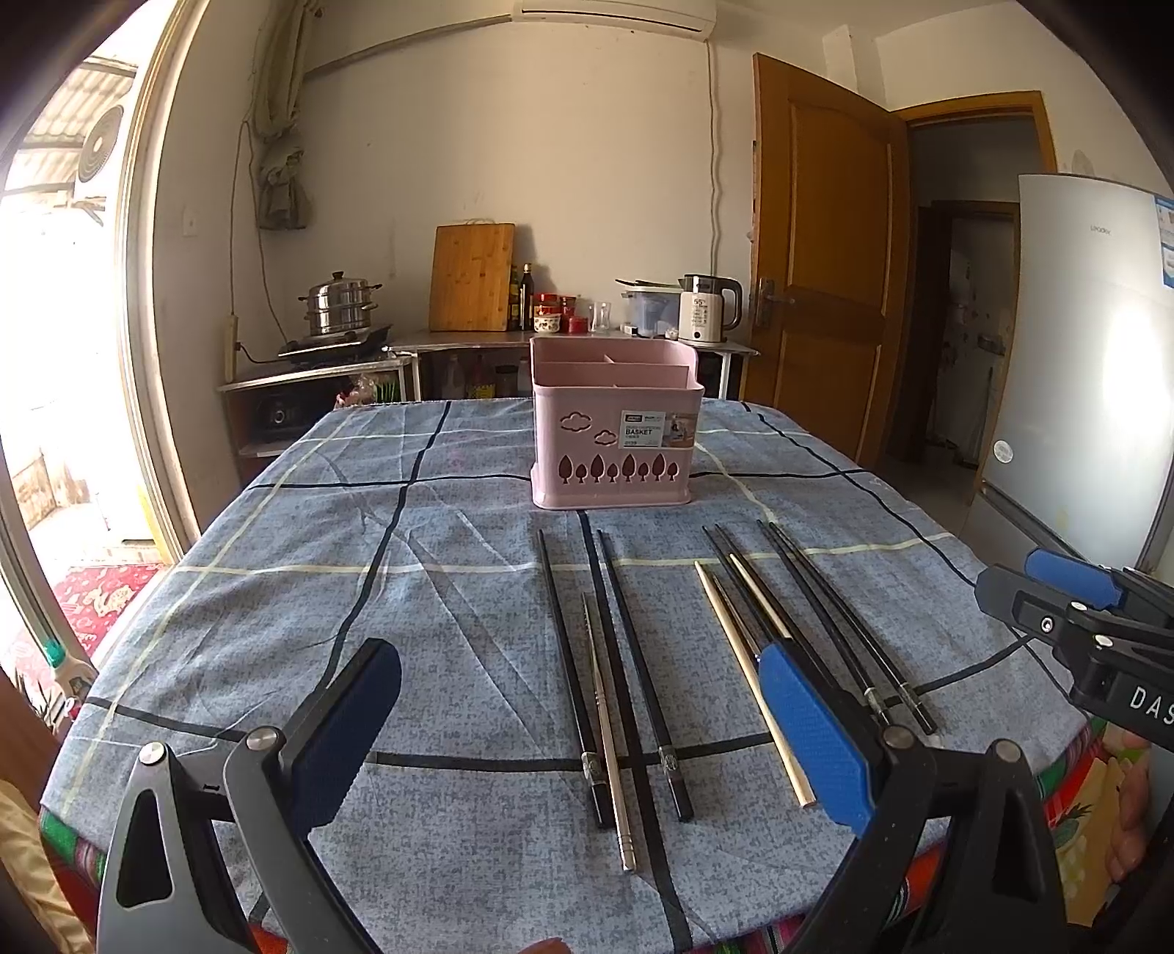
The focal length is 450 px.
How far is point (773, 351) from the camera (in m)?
1.48
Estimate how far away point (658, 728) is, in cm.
20.2
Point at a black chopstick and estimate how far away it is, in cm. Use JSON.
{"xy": [666, 750], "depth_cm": 18.9}
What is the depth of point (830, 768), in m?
0.06
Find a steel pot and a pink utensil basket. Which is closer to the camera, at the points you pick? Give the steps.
Steel pot: pixel (340, 303), depth ≈ 124.7 cm
Pink utensil basket: pixel (617, 405), depth ≈ 36.5 cm
Depths: 36.5 < 124.7
Answer: pink utensil basket
